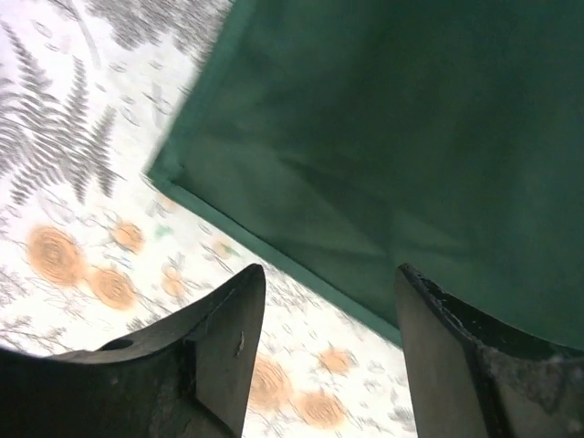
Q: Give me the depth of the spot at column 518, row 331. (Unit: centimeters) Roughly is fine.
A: 8
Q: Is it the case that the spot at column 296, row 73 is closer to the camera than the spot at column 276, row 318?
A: Yes
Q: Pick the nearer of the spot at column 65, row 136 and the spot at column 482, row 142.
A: spot at column 482, row 142
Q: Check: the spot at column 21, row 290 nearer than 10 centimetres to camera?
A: No
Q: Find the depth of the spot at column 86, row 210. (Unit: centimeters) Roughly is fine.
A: 24
